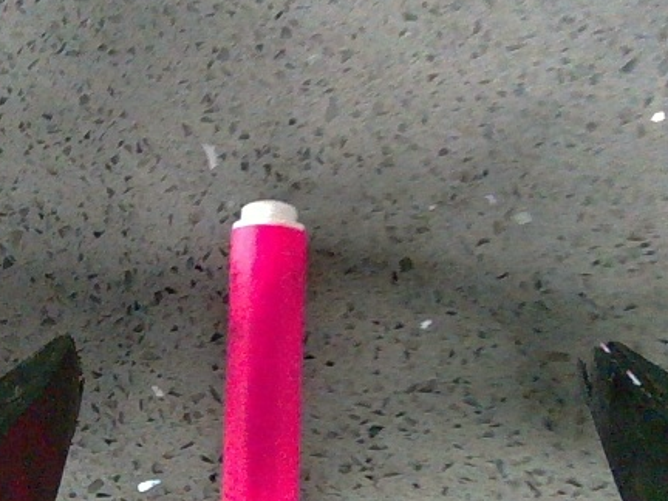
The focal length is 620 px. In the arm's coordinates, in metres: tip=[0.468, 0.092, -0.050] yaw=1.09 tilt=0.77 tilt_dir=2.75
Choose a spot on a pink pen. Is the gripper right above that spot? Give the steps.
Pink pen: at (268, 249)
Where the gripper would land: (322, 361)
Offset right in the picture ≈ -0.010 m
Offset up in the picture ≈ 0.022 m
Picture right, in the arm's axes = (cos(yaw), sin(yaw)) = (cos(1.09), sin(1.09)) = (0.462, 0.887)
Picture up, in the arm's axes = (-sin(yaw), cos(yaw)) = (-0.887, 0.462)
Move = offset right × picture right + offset up × picture up = -0.010 × (0.462, 0.887) + 0.022 × (-0.887, 0.462) = (-0.024, 0.001) m
Target = tip + move = (0.468, 0.092) + (-0.024, 0.001) = (0.444, 0.093) m
Distance to move = √((-0.024)² + 0.001²) = 0.024 m
Lined up (within 0.02 m)? 0.024 ≥ 0.02, so no
